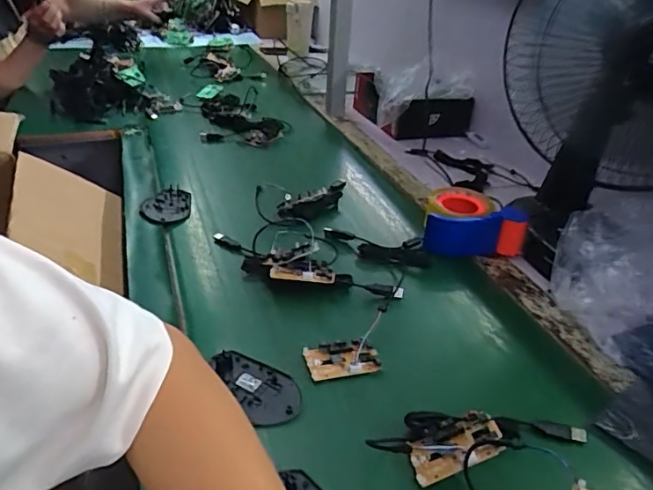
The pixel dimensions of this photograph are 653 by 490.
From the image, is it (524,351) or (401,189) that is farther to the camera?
(401,189)

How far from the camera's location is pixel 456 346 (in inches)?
23.19

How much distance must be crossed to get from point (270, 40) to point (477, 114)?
105.3cm

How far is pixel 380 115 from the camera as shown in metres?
1.159

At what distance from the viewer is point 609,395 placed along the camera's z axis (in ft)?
1.773

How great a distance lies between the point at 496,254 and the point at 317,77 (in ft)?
3.155

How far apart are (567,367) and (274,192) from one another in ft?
1.586

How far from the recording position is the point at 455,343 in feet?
1.951

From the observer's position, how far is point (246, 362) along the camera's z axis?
0.544 meters

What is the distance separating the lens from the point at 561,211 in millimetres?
793

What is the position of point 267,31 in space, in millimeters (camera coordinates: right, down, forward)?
(-233, -851, 2058)

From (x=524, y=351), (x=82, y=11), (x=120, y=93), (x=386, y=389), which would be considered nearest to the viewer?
(x=386, y=389)

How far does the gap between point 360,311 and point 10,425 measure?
1.411ft

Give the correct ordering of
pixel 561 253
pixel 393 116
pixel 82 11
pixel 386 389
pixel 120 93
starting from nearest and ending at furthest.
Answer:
pixel 386 389 < pixel 561 253 < pixel 393 116 < pixel 120 93 < pixel 82 11

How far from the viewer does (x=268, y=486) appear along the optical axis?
0.292 m

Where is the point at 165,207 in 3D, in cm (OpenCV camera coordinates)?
(-25.9, -6.0, 83.2)

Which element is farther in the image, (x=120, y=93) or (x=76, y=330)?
(x=120, y=93)

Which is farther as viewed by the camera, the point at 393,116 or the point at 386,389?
the point at 393,116

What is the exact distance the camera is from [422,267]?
738mm

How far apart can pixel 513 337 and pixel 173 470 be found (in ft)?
1.468

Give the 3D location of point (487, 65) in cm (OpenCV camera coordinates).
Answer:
(35.7, -39.6, 114.1)

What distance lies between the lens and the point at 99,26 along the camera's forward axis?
1.871 metres

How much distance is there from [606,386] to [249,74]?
4.551 feet
